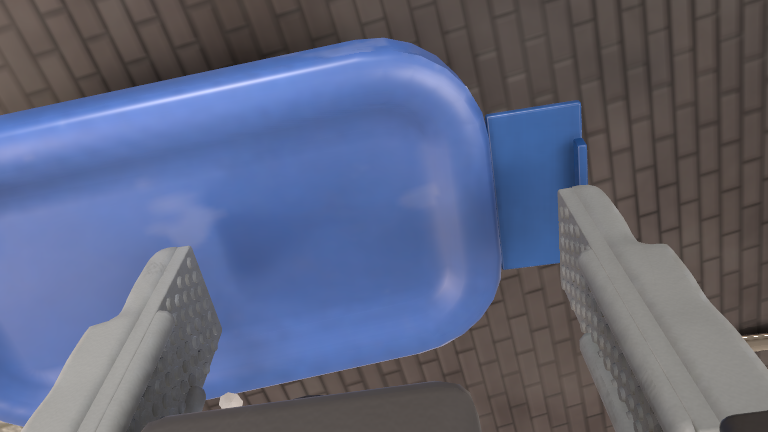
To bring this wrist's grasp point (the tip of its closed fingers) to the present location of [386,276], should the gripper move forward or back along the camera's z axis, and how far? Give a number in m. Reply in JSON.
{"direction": "forward", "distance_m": 0.026}

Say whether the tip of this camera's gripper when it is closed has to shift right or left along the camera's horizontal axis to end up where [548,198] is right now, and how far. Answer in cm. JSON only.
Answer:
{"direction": "right", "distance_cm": 4.8}

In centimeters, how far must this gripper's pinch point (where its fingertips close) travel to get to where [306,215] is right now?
2.8

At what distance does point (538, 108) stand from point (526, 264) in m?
0.049

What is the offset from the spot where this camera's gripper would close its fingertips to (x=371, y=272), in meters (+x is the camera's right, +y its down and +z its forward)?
(-0.003, 0.005, 0.025)

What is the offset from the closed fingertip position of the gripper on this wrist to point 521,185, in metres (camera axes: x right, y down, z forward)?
(0.040, -0.021, 0.015)

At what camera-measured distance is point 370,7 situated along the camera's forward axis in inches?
8.23

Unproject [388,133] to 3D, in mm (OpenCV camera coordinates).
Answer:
(1, -22, 163)

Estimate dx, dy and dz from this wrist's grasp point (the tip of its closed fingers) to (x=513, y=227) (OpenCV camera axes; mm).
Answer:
(39, -9, 21)

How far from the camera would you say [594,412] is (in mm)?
313

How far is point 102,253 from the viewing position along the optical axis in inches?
6.70

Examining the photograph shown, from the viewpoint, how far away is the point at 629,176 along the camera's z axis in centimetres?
25.1

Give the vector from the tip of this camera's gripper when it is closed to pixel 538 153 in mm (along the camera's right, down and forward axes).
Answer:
(43, -29, 10)

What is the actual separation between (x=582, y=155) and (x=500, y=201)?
0.026m

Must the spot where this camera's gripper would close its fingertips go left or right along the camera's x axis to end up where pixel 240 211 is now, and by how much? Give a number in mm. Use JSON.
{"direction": "left", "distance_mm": 38}

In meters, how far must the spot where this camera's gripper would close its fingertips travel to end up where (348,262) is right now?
0.024

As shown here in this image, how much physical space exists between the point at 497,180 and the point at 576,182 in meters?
0.021

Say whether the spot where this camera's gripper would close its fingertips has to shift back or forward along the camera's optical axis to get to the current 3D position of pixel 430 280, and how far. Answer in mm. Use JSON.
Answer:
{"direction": "forward", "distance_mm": 29}

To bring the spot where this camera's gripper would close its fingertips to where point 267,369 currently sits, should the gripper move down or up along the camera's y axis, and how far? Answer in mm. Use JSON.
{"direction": "down", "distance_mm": 35}

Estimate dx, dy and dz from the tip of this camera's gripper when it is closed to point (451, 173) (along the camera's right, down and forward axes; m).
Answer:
(0.019, -0.024, 0.008)
